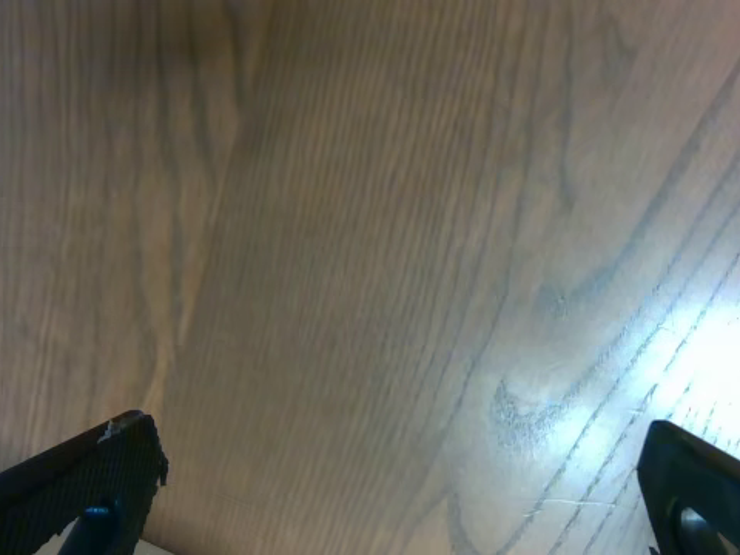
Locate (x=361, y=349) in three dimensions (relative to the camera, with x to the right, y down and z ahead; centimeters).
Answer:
(-0.4, 4.1, 28.4)

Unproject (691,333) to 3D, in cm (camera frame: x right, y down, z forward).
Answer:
(16.9, 3.0, 25.4)

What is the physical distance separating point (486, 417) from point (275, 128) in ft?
0.644

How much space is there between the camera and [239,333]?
294 millimetres

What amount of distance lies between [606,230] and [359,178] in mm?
130

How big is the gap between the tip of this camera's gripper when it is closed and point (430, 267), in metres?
0.180

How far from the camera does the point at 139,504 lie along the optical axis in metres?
0.093

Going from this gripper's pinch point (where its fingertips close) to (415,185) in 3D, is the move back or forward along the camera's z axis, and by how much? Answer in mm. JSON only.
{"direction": "forward", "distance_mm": 165}

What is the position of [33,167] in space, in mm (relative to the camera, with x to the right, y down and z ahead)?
(-192, -63, 292)

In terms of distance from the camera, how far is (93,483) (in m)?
0.079

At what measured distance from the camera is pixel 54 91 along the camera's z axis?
0.280m

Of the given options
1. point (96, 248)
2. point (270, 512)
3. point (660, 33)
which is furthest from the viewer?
point (270, 512)

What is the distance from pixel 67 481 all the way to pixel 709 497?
0.310 ft

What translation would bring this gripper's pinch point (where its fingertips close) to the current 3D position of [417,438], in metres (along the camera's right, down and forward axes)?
(0.023, 0.059, 0.196)

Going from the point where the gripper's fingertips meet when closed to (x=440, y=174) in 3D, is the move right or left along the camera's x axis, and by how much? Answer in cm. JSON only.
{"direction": "right", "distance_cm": 3.2}

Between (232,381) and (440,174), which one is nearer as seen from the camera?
(440,174)

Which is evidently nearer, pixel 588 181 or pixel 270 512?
pixel 588 181

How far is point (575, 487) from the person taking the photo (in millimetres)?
282

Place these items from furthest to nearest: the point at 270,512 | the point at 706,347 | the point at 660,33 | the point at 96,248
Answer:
the point at 270,512, the point at 96,248, the point at 706,347, the point at 660,33

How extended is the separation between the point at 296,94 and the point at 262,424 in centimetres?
19.0

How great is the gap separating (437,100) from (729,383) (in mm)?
215

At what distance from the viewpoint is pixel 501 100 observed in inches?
9.63

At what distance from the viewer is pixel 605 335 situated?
0.261 metres

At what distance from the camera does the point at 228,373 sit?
0.301 meters

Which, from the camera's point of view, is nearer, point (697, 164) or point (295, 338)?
point (697, 164)

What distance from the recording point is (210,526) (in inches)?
12.85
